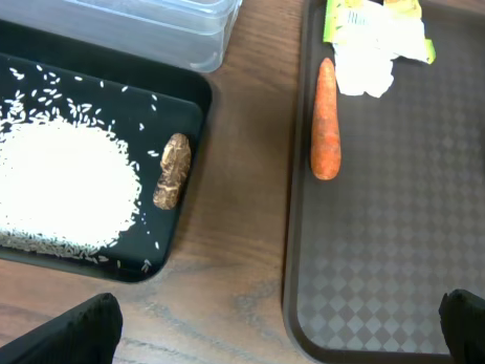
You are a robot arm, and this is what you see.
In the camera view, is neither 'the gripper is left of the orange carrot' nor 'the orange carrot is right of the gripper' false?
yes
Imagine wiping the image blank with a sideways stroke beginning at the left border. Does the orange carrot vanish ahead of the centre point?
no
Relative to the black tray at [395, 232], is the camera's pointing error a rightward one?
no
